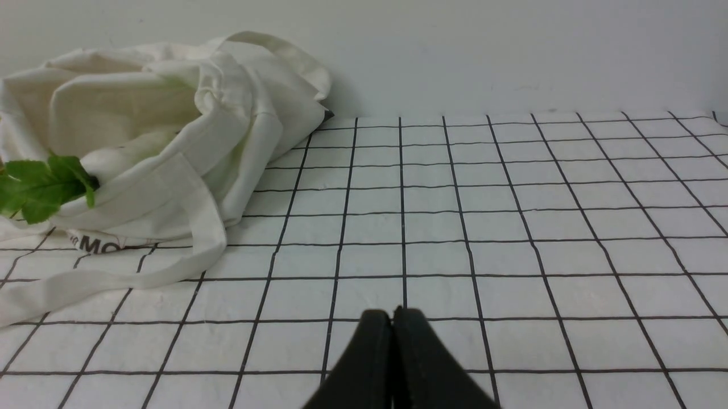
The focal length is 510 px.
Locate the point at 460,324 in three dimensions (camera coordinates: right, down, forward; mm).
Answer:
(54, 70, 326)

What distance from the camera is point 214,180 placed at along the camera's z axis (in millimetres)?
410

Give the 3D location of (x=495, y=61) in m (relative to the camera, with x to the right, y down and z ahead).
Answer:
(0.125, -0.158, 0.537)

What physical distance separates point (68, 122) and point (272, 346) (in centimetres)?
29.1

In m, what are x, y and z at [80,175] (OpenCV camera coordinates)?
(-0.205, -0.027, 0.361)

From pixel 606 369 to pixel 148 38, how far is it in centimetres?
51.9

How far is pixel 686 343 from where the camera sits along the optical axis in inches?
11.96

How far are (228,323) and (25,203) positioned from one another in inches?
6.39

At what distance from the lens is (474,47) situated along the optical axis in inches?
20.79

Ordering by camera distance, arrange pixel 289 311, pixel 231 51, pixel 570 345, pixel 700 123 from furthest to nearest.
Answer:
1. pixel 700 123
2. pixel 231 51
3. pixel 289 311
4. pixel 570 345

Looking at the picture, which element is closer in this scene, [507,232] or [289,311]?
[289,311]

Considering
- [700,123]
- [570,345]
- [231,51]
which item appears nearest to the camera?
[570,345]

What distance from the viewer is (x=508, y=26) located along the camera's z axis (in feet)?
1.685

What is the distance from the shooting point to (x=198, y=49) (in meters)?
0.474

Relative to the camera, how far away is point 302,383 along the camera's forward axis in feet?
0.970

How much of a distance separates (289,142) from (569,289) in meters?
0.299

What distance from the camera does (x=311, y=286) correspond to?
36.2 centimetres

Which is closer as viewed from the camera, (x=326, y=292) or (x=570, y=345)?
(x=570, y=345)

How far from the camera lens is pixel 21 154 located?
386mm

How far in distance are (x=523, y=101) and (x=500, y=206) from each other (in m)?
0.185

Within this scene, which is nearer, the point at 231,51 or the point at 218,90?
the point at 218,90

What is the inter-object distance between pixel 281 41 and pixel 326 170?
0.460 ft

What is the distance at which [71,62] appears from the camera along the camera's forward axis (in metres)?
0.448
